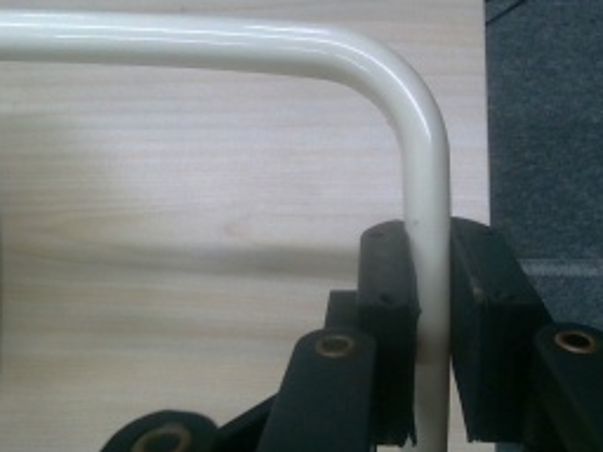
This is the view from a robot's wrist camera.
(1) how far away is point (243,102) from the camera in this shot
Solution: ~26.7 centimetres.
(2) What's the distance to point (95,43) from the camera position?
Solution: ~9.8 centimetres.
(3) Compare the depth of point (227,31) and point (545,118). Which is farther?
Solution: Point (545,118).
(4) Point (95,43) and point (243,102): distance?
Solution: ~17.1 centimetres.
